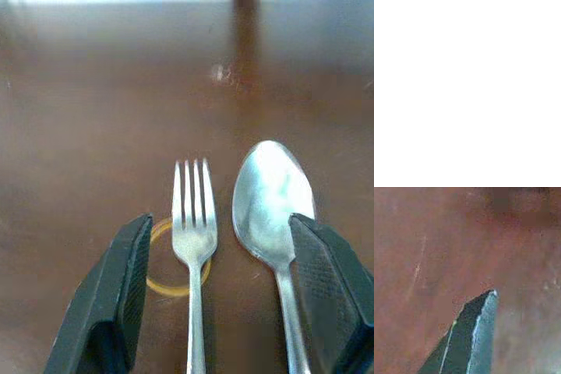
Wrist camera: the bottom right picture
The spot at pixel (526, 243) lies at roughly 20.2 cm from the camera.
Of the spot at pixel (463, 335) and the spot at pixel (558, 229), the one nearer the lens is the spot at pixel (463, 335).
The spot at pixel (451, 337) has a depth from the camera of 8.7 cm.
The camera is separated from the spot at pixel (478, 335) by 8.3 cm.
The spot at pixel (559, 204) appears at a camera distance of 21.3 cm.
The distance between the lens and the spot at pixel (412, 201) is 22.7 cm.
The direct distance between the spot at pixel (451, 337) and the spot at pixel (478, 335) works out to 0.7 cm.
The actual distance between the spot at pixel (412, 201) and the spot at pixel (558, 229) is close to 9.3 cm.
